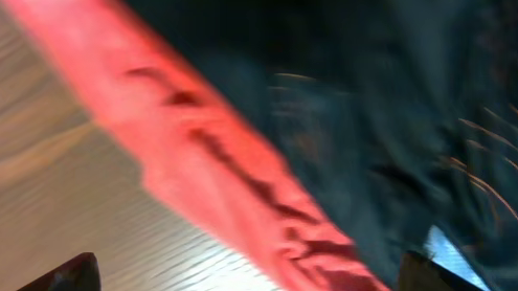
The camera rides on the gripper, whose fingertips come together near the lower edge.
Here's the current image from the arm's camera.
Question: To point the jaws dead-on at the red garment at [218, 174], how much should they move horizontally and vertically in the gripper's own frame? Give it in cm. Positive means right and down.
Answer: (-1.8, 2.8)

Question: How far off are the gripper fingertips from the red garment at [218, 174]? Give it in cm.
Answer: 12.3

